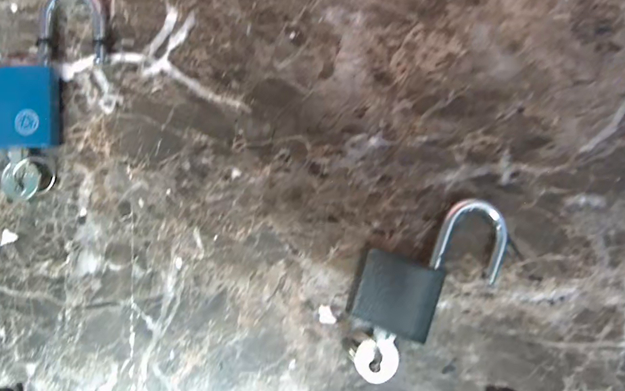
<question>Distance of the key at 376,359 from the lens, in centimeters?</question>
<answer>The camera is 19.2 centimeters from the key at 376,359.</answer>
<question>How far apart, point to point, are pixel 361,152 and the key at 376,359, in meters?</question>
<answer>Somewhere around 0.078 meters.</answer>
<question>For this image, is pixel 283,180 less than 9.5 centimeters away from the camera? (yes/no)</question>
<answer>no</answer>
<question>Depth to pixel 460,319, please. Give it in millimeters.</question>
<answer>Roughly 199 millimeters.</answer>
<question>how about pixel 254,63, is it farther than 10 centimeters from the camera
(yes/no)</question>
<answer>yes</answer>
